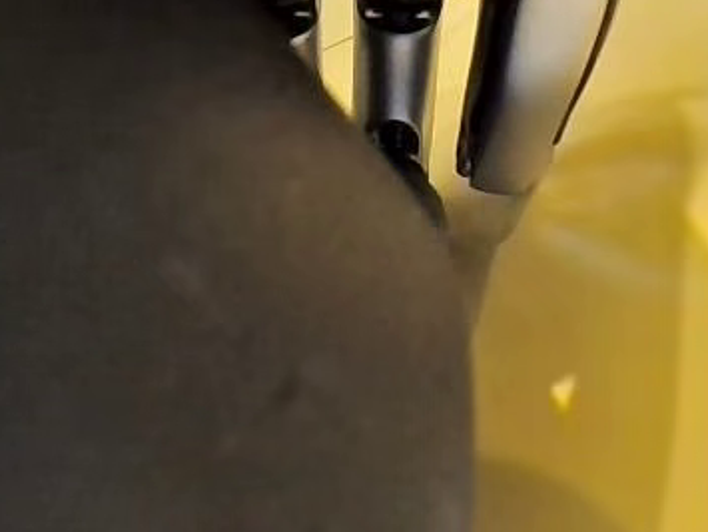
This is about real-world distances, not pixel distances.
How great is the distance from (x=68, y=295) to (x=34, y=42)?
1.9cm

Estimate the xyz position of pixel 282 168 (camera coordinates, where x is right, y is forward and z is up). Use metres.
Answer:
(-0.007, 0.058, 0.009)

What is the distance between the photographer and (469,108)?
0.11 meters

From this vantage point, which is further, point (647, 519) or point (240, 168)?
point (647, 519)

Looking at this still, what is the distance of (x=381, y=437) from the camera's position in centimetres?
6.0

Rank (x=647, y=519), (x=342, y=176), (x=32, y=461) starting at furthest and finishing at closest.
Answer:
(x=647, y=519) > (x=342, y=176) > (x=32, y=461)

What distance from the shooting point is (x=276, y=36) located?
0.06m

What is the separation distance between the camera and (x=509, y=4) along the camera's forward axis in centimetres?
8.8

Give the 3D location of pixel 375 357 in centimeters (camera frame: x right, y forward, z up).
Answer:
(0.2, 6.2, -0.9)

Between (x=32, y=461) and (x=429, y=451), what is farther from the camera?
(x=429, y=451)

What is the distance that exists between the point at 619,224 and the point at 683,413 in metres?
0.04

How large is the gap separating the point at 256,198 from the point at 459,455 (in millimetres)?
36

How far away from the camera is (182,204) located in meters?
0.05

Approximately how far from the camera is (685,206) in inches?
5.08

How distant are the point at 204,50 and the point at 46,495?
3.7cm

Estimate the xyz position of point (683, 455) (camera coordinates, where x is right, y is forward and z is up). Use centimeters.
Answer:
(5.7, 10.9, -3.3)

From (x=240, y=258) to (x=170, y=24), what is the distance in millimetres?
20

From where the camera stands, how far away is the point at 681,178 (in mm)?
132

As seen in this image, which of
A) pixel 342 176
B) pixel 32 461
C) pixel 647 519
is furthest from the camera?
pixel 647 519

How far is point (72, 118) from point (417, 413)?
0.137 feet

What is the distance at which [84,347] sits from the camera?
4.5 cm

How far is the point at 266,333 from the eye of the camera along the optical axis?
0.176 feet
